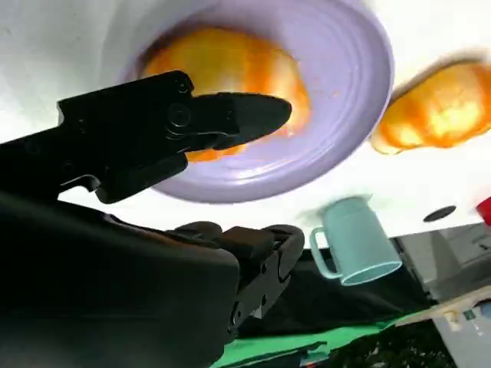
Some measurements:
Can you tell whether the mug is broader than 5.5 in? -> no
